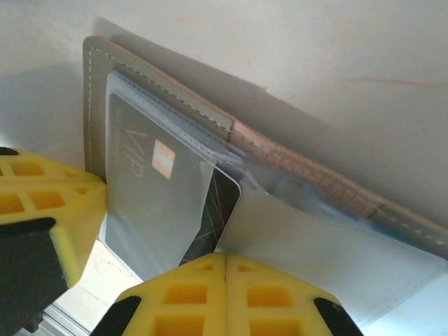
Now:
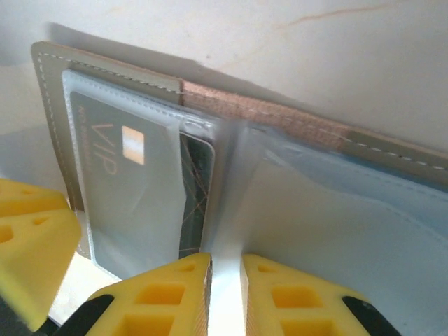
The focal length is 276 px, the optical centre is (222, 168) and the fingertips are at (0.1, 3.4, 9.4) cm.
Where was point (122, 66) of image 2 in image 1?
[177, 86]
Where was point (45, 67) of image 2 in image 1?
[94, 62]
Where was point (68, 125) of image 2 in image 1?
[104, 120]
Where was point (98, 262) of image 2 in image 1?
[106, 242]
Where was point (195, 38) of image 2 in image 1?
[258, 68]
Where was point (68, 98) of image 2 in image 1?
[108, 98]
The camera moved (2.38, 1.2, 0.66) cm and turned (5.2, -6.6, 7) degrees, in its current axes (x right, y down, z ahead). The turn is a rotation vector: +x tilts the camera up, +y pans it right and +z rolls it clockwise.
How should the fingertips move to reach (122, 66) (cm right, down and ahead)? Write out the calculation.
Same point in image 1: (177, 86)
Lens distortion: small
Corrected for the turn = (177, 86) rotated by (-5.2, 6.6, -7) degrees = (202, 117)
Disparity in x = 202 - 122 = 80 px
Pixels from centre = 202 - 222 = -20 px
Depth = (focal length * move right - pixels from centre * move ahead) / disparity = (276 * 2.38 - (-20) * 0.66) / 80 = (656.88 - (-13.2)) / 80 = 670.08 / 80 = 8.4 cm
Right of the camera = (x - centre x) * depth / focal length = (122 - 222) * 8.4 / 276 = -3.0 cm
Down from the camera = (y - centre y) * depth / focal length = (66 - 168) * 8.4 / 276 = -3.1 cm
Offset = (right, down, depth) - fingertips = (-3.0, -3.1, 8.4) - (0.1, 3.4, 9.4) = (-3.1, -6.5, -1.0) cm
Is that point where the fingertips would close? no
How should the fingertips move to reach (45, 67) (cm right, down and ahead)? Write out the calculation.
Same point in image 1: (94, 62)
Lens distortion: small
Corrected for the turn = (94, 62) rotated by (-5.2, 6.6, -7) degrees = (124, 107)
Disparity in x = 124 - 45 = 79 px
Pixels from centre = 124 - 222 = -98 px
Depth = (focal length * move right - pixels from centre * move ahead) / disparity = (276 * 2.38 - (-98) * 0.66) / 79 = (656.88 - (-64.68)) / 79 = 721.56 / 79 = 9.1 cm
Right of the camera = (x - centre x) * depth / focal length = (45 - 222) * 9.1 / 276 = -5.8 cm
Down from the camera = (y - centre y) * depth / focal length = (67 - 168) * 9.1 / 276 = -3.3 cm
Offset = (right, down, depth) - fingertips = (-5.8, -3.3, 9.1) - (0.1, 3.4, 9.4) = (-5.9, -6.7, -0.3) cm
Is that point where the fingertips would close? no
